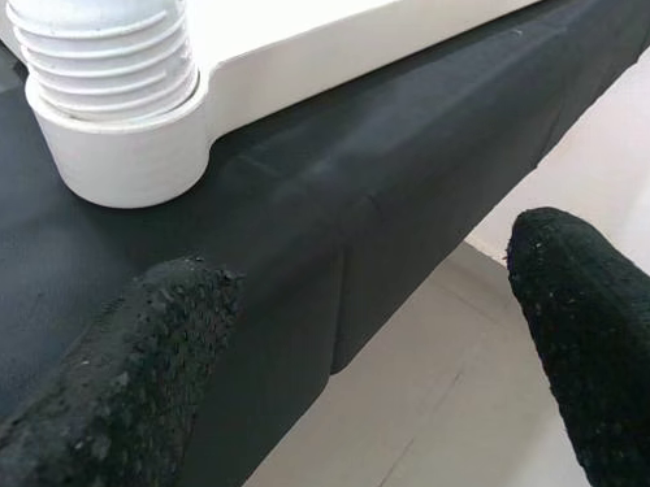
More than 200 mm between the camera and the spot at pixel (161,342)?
No.

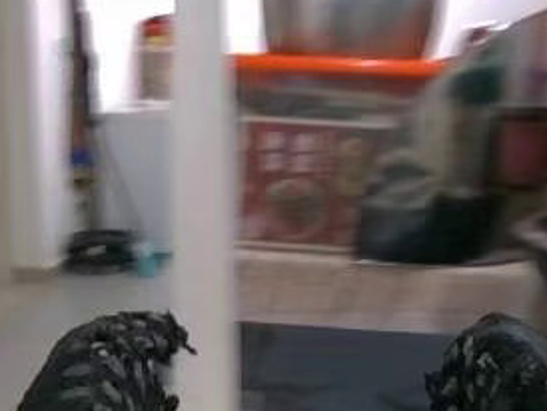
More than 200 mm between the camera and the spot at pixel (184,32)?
Yes.

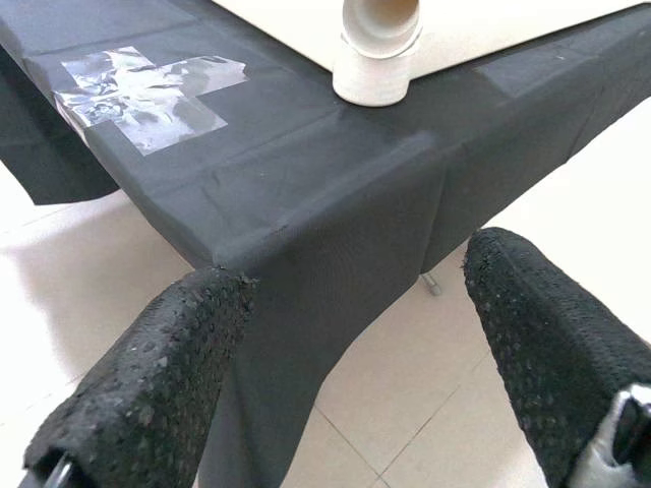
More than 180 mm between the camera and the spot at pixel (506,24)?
Yes.

